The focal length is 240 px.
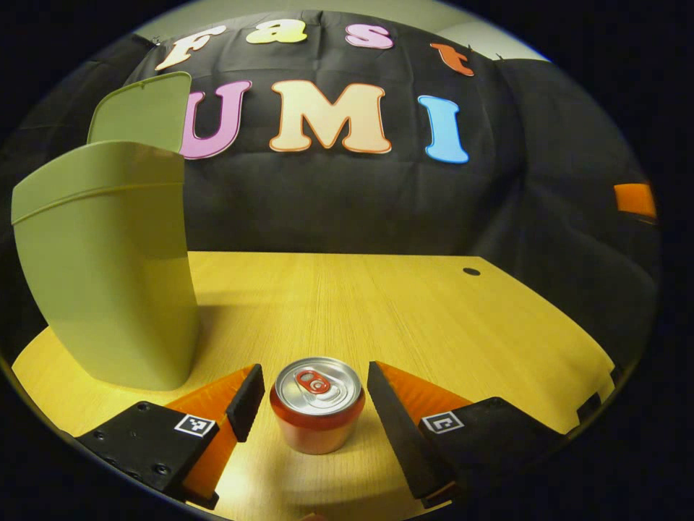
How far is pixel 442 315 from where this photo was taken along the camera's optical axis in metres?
0.406

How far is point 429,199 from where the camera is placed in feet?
2.189

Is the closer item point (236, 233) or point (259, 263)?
point (259, 263)

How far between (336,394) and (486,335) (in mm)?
346

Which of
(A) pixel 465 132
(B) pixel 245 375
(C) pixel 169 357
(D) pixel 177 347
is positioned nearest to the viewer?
(B) pixel 245 375

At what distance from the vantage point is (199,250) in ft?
2.212

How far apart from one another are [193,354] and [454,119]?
0.945m

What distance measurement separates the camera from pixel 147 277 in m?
0.152

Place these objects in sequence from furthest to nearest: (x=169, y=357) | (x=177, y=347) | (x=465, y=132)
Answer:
(x=465, y=132) → (x=177, y=347) → (x=169, y=357)

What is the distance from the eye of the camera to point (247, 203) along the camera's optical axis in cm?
62.7

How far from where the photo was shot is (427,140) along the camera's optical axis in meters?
0.593

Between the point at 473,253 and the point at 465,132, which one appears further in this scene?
the point at 473,253

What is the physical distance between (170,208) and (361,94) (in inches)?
25.43

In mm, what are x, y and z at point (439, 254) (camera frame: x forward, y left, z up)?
(751, -321, 24)

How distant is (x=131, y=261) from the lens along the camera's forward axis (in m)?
0.127

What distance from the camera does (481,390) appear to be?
8.83 inches

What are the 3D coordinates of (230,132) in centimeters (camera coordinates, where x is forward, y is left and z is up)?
(51.9, 32.6, 43.6)

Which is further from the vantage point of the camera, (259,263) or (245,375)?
(259,263)

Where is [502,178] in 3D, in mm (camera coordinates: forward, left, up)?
(633, -565, 324)

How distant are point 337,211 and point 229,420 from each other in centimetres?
64.3

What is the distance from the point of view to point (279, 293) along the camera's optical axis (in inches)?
17.81

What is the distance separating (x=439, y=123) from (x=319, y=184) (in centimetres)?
45.9

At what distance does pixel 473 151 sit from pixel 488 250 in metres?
0.391
